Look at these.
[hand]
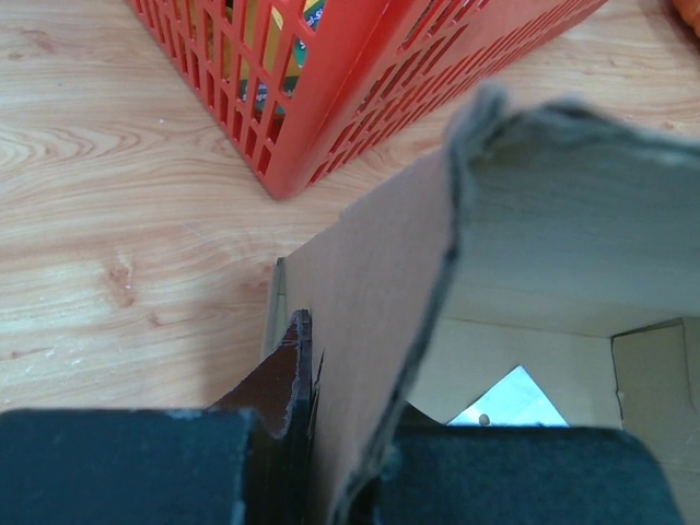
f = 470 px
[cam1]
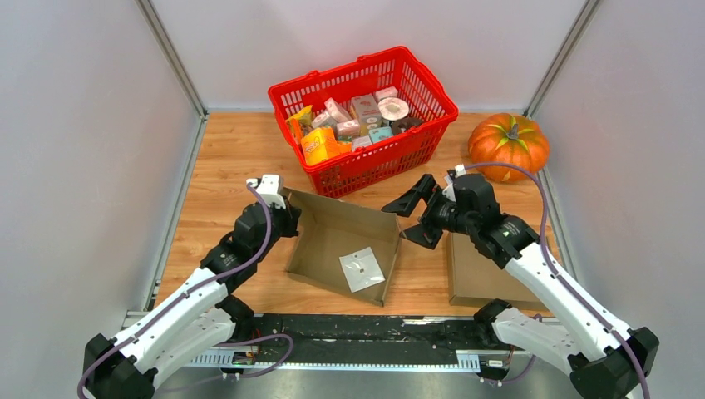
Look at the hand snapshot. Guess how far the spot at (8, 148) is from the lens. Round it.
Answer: 28 cm
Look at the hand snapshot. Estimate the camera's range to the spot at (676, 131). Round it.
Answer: 49 cm
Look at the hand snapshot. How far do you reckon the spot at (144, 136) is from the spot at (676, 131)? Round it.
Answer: 50 cm
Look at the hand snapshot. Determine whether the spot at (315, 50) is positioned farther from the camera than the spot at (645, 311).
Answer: no
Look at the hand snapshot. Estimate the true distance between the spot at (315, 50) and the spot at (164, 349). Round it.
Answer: 19 cm
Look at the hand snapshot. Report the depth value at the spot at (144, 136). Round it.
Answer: 31 cm
